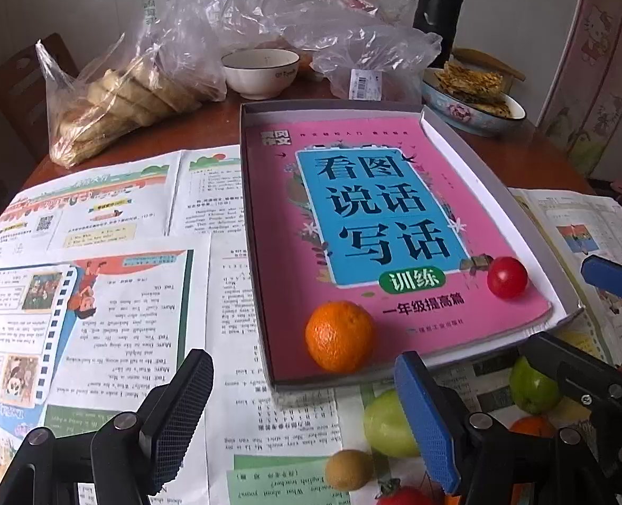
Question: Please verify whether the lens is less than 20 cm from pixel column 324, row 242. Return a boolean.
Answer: False

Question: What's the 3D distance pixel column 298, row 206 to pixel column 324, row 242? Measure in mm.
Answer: 43 mm

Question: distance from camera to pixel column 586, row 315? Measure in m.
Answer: 0.219 m

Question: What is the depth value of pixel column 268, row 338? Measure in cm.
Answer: 18.7 cm

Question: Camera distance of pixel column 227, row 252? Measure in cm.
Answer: 24.3 cm

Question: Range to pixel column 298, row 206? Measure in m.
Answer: 0.264 m

